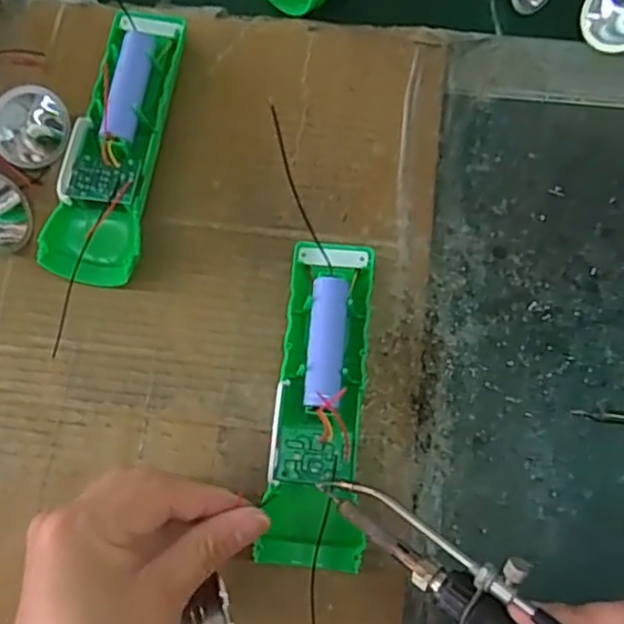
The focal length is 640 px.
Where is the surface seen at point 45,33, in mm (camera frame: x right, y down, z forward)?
(-155, -162, 378)

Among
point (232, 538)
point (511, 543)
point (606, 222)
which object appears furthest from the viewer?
point (606, 222)

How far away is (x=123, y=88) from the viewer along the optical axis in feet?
1.117

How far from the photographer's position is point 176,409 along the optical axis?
329mm

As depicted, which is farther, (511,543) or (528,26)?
(528,26)

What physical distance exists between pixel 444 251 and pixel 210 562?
0.200 m

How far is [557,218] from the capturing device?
35.4 centimetres

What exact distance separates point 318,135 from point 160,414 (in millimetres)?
174

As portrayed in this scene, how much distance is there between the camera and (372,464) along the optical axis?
0.323 m

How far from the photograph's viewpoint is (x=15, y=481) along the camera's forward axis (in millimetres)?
318

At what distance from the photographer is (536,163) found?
36.1 centimetres

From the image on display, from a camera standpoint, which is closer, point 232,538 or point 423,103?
point 232,538

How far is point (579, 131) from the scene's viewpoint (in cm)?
36.2

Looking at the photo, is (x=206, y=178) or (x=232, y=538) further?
(x=206, y=178)

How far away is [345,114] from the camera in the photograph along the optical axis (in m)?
0.364

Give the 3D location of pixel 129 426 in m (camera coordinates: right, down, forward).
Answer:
(-0.094, 0.059, 0.327)

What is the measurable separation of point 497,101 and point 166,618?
0.311 meters

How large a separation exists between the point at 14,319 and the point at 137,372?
0.074m

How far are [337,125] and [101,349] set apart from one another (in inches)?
6.98

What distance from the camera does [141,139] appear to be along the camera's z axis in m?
0.348

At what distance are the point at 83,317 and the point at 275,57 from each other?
18.1 centimetres

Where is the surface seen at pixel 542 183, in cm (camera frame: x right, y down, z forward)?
(12.6, -7.0, 35.9)

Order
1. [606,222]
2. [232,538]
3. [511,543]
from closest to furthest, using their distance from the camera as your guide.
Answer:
1. [232,538]
2. [511,543]
3. [606,222]
